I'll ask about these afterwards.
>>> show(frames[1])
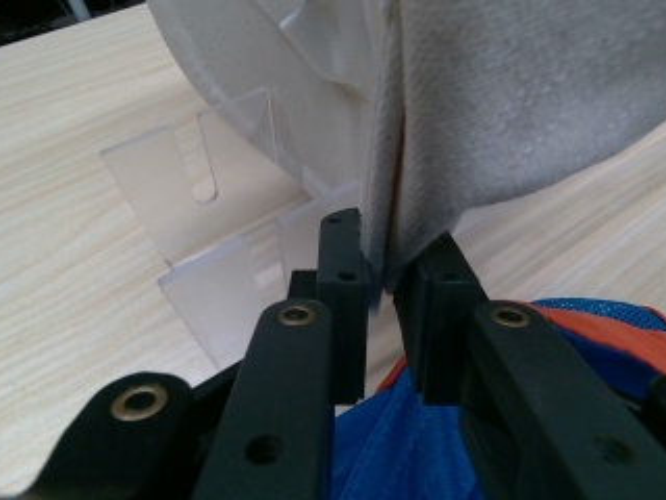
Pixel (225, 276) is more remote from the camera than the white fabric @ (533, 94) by 5 cm.
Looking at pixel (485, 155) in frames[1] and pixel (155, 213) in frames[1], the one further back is pixel (155, 213) in frames[1].
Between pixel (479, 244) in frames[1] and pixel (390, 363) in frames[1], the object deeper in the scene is pixel (479, 244) in frames[1].
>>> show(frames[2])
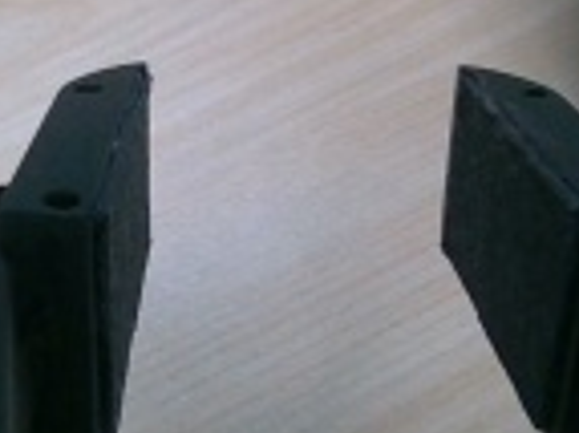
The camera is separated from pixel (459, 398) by 15 cm.
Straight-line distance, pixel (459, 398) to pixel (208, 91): 7 cm.
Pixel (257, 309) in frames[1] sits 14 cm from the camera.
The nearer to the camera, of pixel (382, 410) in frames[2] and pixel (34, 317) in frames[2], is pixel (34, 317) in frames[2].
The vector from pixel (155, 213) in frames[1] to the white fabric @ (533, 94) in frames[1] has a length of 15 cm.
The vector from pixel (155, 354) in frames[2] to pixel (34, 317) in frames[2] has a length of 7 cm.
